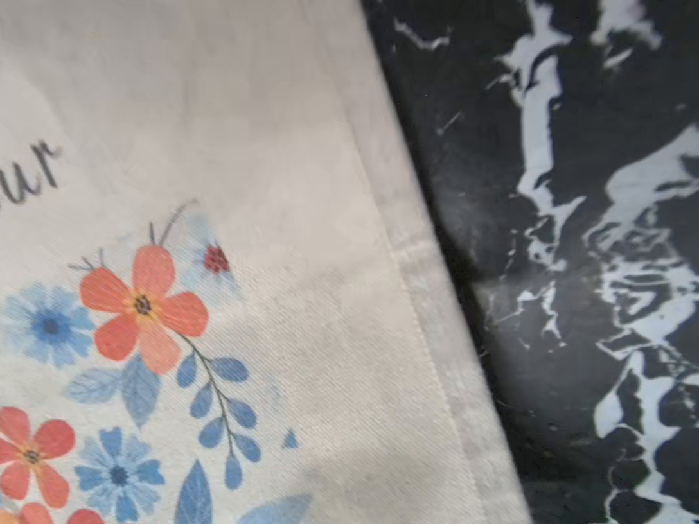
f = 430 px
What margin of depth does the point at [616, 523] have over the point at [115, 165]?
Approximately 5.0 cm.
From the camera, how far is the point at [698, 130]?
Approximately 12.1 cm.
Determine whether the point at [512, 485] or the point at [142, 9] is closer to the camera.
The point at [142, 9].
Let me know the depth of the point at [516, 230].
Approximately 13.6 cm.
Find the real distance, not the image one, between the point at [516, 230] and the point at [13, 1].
Approximately 14.8 cm.
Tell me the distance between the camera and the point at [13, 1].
Approximately 10.3 cm.
